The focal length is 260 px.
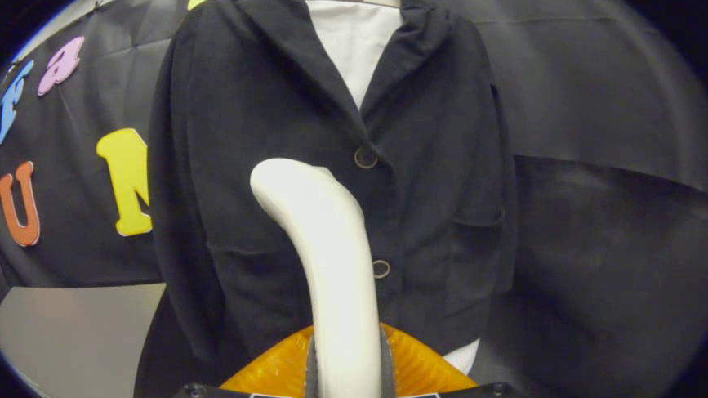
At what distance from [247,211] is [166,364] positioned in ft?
0.86

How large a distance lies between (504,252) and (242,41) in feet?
1.46

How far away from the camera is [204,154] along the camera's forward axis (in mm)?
191

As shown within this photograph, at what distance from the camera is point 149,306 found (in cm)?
25.0

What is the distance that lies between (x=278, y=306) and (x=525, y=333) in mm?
658

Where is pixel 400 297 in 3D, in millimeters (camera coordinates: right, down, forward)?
(49, 117, 255)

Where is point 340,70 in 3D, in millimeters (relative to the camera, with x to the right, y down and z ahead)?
(-13, -147, 232)

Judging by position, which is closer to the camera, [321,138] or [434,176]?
[321,138]

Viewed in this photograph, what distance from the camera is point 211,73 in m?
0.18

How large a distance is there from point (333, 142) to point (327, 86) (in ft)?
0.18

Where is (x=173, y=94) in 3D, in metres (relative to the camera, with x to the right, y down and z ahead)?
(-0.174, -0.123, 0.191)

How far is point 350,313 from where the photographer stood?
103 millimetres

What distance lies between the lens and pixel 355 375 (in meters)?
0.09

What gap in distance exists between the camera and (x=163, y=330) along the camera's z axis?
0.766 feet

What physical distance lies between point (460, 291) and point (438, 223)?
0.336 ft

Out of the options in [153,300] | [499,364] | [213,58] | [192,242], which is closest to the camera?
[213,58]

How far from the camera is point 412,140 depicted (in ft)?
0.83

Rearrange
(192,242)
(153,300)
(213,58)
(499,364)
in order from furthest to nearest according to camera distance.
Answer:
(499,364) → (153,300) → (192,242) → (213,58)

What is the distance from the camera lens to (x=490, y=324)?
0.58 meters

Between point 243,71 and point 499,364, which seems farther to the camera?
point 499,364

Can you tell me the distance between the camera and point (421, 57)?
0.777 ft

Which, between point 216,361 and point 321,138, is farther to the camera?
point 216,361

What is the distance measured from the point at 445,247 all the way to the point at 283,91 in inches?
9.24
